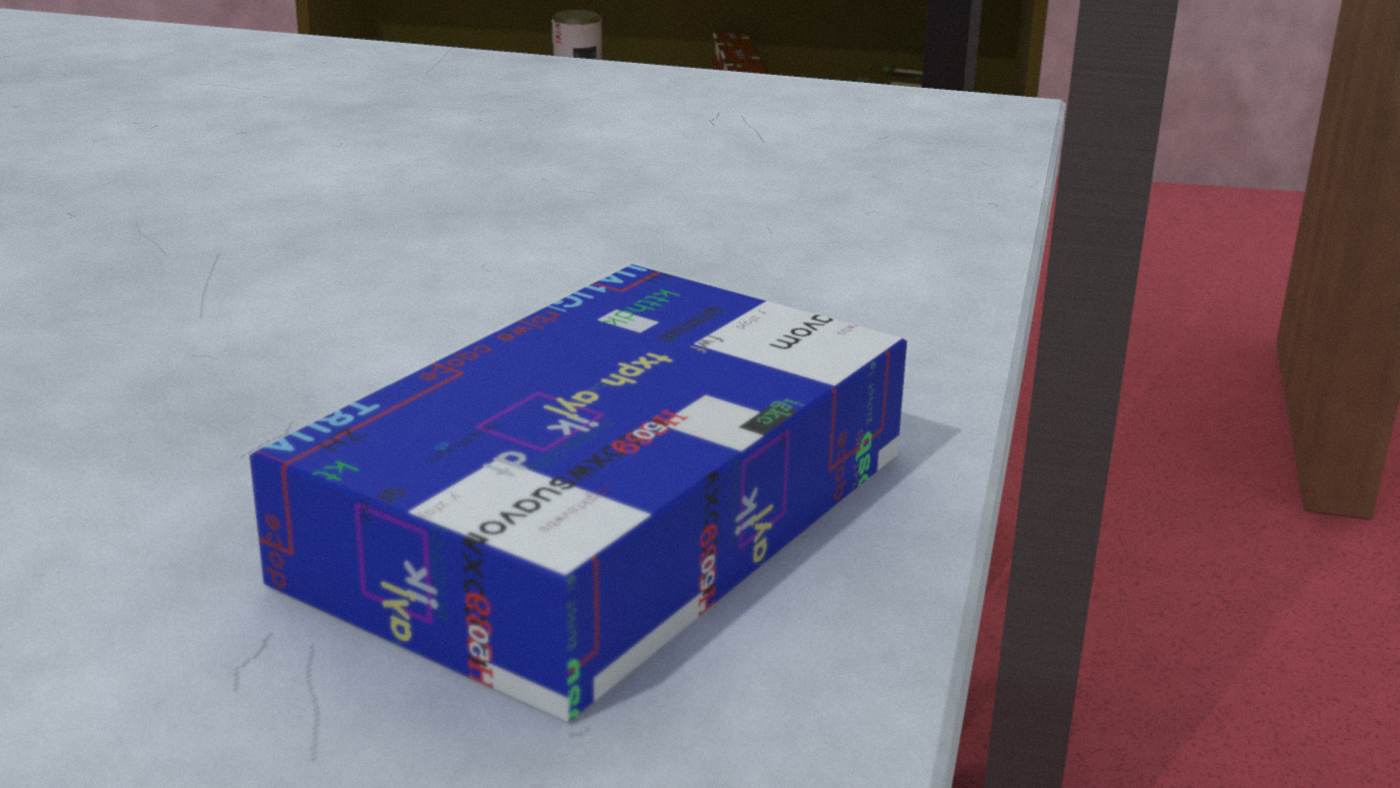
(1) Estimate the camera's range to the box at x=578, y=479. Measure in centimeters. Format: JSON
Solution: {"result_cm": 28.5}
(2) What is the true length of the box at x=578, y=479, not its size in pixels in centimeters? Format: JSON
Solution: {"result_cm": 12.7}
